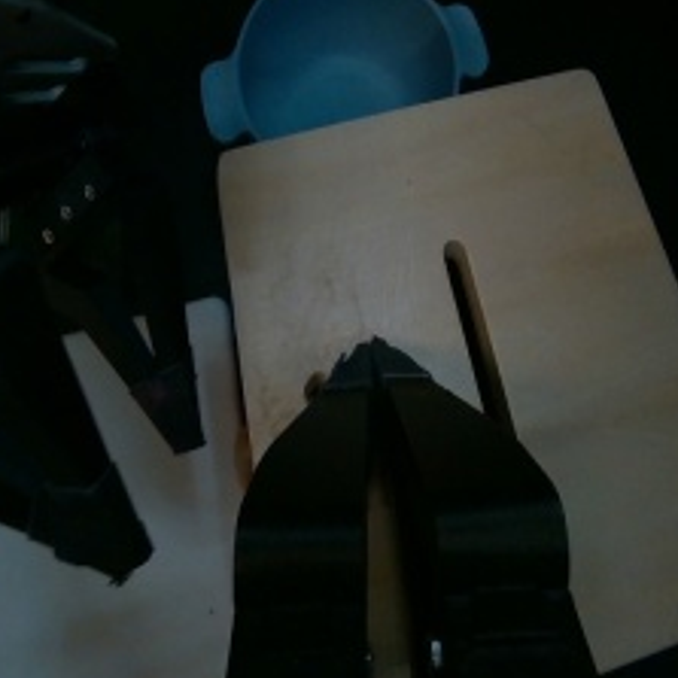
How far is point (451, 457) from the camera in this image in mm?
85

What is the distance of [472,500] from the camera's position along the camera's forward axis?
75 millimetres

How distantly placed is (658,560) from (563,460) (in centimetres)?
3.3

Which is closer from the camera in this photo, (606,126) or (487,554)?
(487,554)

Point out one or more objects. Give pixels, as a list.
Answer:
- blue-grey bowl [339,56]

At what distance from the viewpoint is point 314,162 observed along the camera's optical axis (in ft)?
0.53

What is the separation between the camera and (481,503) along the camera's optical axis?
0.244ft

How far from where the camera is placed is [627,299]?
0.507ft

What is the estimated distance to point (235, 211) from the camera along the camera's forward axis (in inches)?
6.19

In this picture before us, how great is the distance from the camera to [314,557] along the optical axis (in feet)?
0.24

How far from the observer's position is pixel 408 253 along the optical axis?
155 mm

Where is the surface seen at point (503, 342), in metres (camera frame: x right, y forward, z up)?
(0.052, 0.149, -0.001)

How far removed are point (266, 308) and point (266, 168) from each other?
39mm

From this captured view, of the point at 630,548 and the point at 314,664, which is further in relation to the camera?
the point at 630,548

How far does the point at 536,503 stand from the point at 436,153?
0.11 meters

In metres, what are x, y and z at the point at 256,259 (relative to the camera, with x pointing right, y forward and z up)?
(-0.026, 0.153, 0.019)

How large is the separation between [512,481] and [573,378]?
0.08 m
